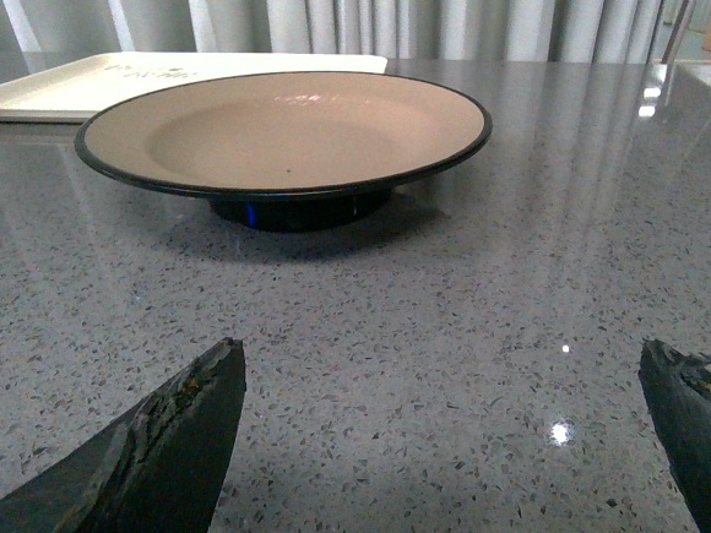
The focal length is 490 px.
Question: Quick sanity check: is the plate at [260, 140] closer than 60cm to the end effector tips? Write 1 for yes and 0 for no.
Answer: 1

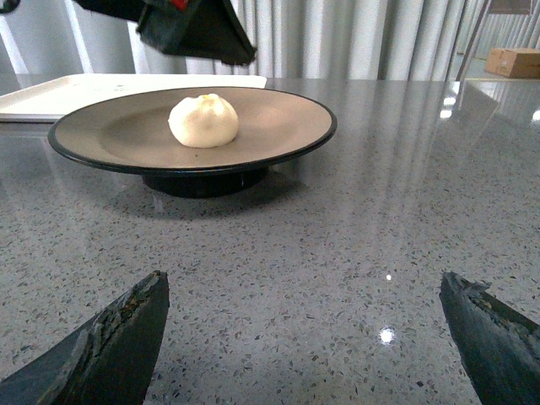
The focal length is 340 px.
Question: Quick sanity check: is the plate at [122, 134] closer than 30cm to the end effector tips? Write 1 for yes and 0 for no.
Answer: 1

